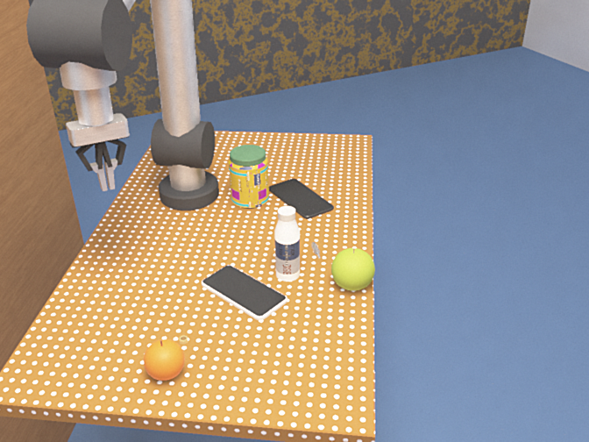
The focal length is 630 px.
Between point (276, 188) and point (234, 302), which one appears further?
point (276, 188)

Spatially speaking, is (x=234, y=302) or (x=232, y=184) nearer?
(x=234, y=302)

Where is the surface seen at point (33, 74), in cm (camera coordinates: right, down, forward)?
(-66.7, -37.5, 158.4)

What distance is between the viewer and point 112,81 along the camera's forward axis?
2.922 feet

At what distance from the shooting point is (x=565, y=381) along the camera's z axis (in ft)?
6.84

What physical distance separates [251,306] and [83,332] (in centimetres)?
27.8

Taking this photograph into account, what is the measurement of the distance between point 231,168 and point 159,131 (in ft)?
0.54

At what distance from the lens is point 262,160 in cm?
128.9

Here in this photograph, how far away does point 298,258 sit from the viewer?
1.11 m

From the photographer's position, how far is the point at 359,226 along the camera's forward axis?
4.177ft

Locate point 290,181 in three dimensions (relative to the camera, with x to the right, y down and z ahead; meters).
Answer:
(-0.009, -0.088, 1.415)

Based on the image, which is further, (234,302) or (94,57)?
(234,302)

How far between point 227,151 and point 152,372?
0.78m

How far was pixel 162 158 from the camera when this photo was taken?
1.29 m

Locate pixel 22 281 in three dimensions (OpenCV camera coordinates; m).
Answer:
(-0.691, 0.153, 1.573)

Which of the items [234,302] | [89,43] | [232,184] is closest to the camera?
[89,43]

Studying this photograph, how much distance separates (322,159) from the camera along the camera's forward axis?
1.53 m

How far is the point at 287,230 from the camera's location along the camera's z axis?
3.514ft

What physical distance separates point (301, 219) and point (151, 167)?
16.87 inches

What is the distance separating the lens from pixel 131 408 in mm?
883

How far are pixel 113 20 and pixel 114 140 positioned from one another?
183 millimetres

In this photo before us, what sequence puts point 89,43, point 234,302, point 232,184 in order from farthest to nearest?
point 232,184
point 234,302
point 89,43

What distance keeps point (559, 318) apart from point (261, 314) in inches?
65.58
